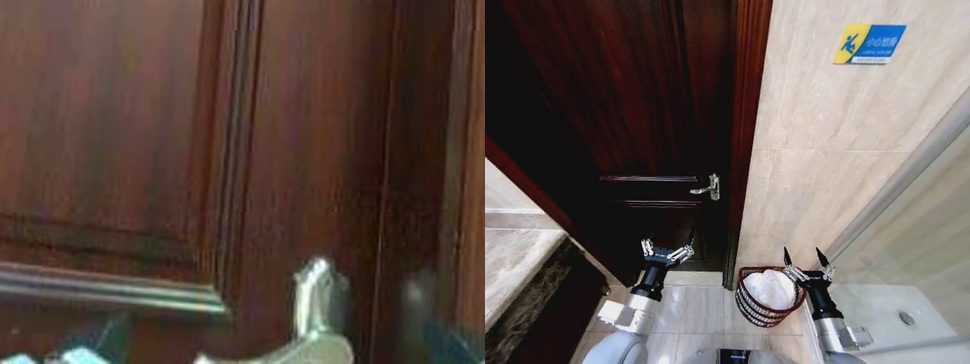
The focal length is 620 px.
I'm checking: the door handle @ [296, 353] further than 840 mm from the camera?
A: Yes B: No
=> B
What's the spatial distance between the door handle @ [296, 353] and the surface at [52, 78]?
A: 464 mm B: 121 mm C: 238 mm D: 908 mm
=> C
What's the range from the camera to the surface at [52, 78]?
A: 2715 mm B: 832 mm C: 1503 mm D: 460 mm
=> D
